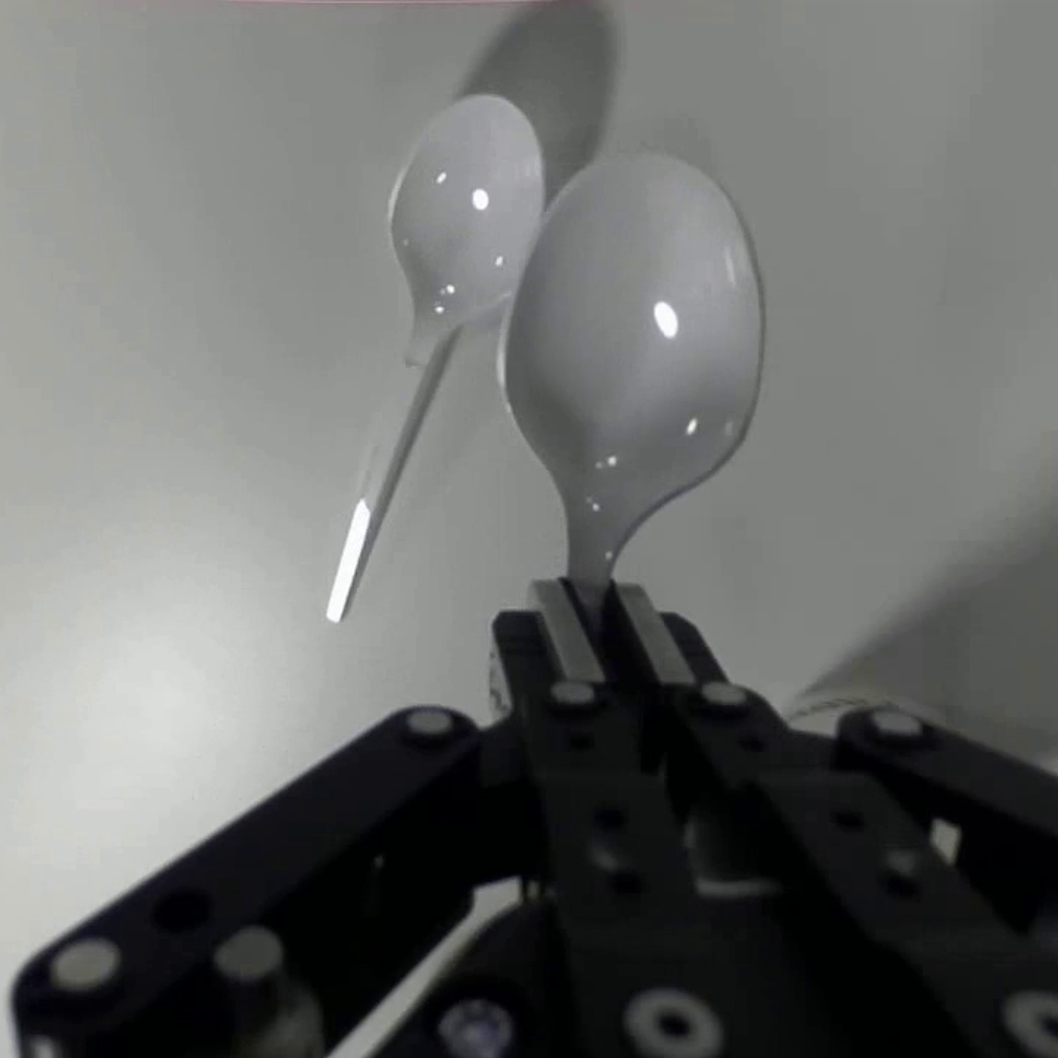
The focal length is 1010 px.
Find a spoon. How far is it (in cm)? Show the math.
Location: (631, 354)
Endpoints: (515, 418), (761, 333)
Size in the image = √((761 - 515)² + (418 - 333)²) = 260 px
True size ≈ 4.1 cm
Depth = focal length · true size / size in the image = 1010 · 4.1 / 260 = 15.9 cm
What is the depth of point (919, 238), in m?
0.225
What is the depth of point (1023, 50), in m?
0.204
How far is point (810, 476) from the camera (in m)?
0.257
